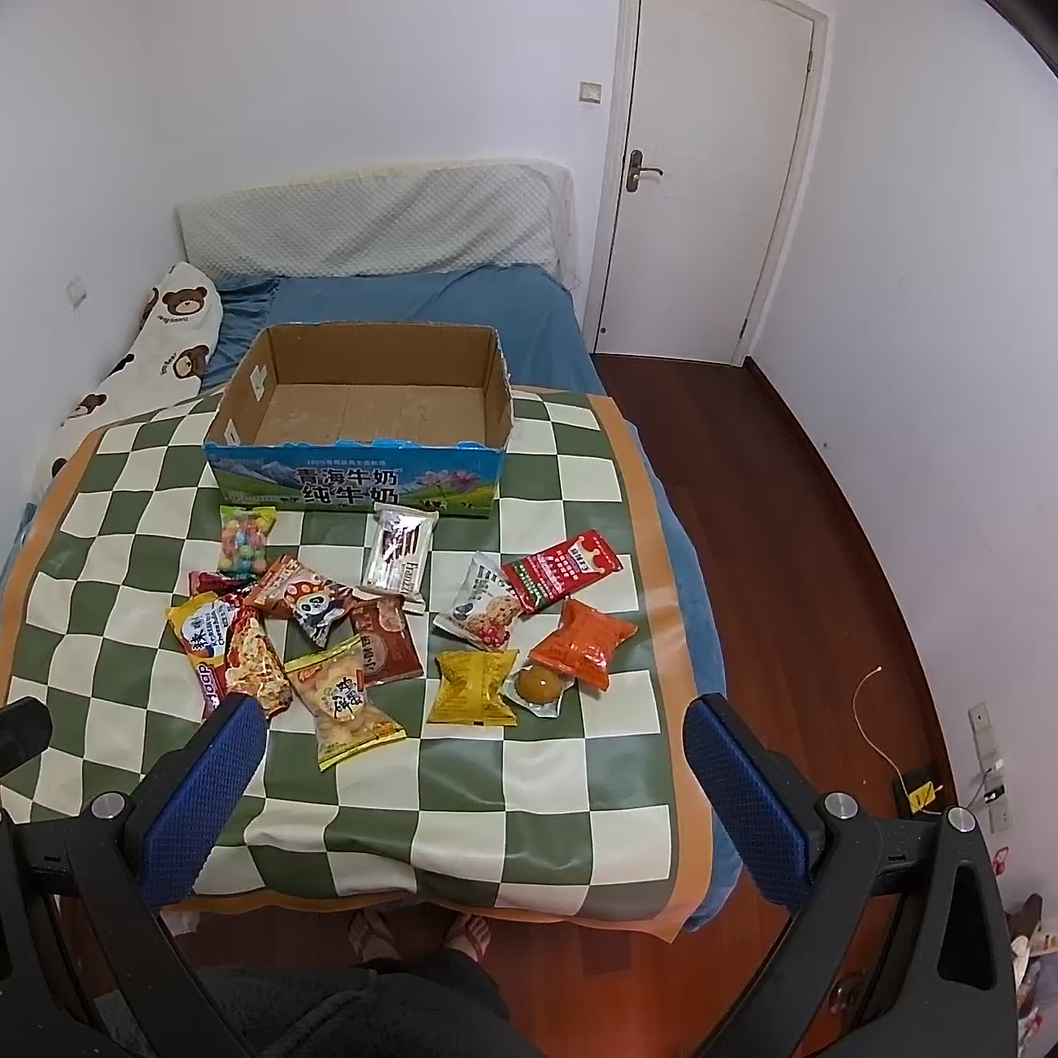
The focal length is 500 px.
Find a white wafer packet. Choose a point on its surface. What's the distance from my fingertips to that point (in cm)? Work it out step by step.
Where the fingertips would meet: pixel (479, 693), depth ≈ 12.9 cm
White wafer packet: pixel (401, 554), depth ≈ 59.4 cm
Forward = object depth - fingertip depth = 59.4 - 12.9 = 46.5 cm
Right of the fingertips ≈ -8.9 cm
Down from the fingertips ≈ -3.7 cm
Total distance = √(forward² + right² + down²) = √(46.5² + (-8.9)² + (-3.7)²) = 47.5 cm
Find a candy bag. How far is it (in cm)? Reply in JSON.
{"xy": [247, 538], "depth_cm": 59.3}
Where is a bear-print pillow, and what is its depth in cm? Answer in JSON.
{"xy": [153, 351], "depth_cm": 130.7}
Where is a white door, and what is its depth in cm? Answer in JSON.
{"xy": [706, 163], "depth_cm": 142.4}
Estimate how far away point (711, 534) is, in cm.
161.5
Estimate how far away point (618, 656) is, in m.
0.554
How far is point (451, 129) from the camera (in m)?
1.335
